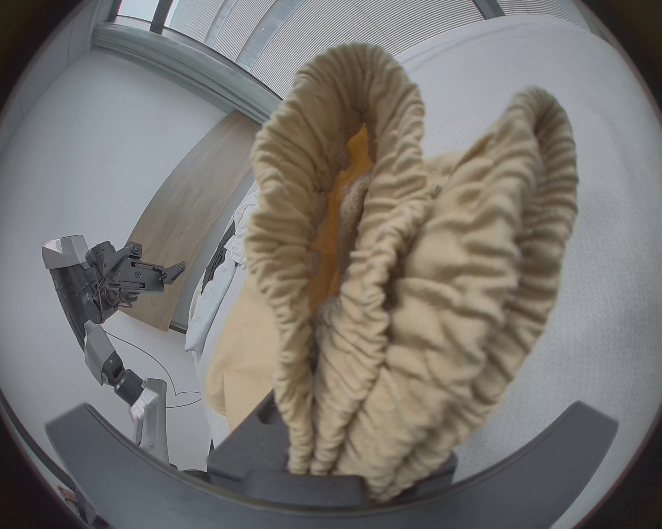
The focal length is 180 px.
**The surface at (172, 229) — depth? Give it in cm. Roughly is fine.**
75

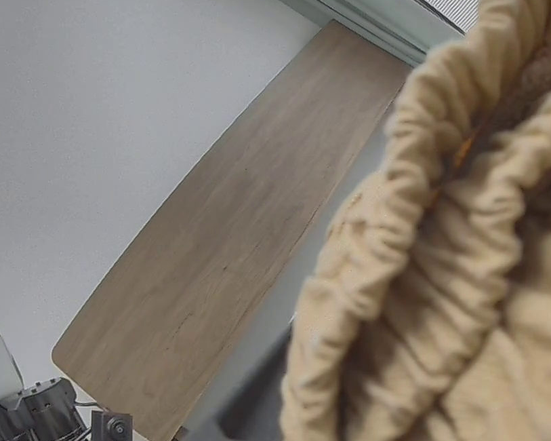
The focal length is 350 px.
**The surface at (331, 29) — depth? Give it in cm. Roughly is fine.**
121

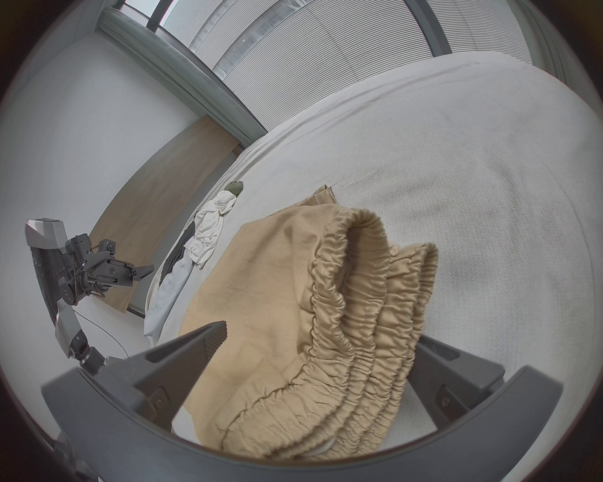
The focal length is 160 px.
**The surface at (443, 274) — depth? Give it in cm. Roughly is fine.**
8

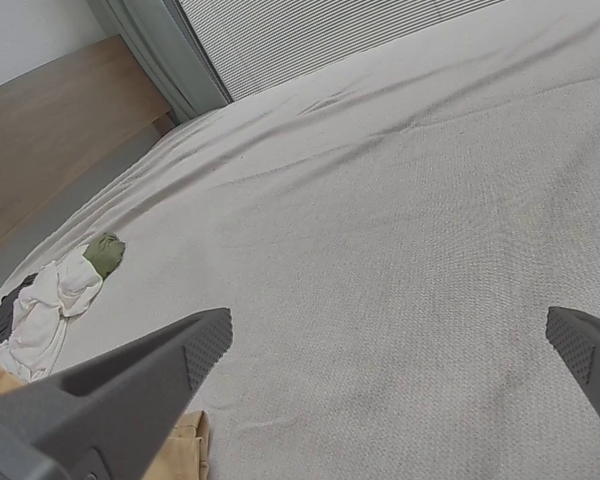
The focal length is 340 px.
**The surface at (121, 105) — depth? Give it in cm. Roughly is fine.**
122

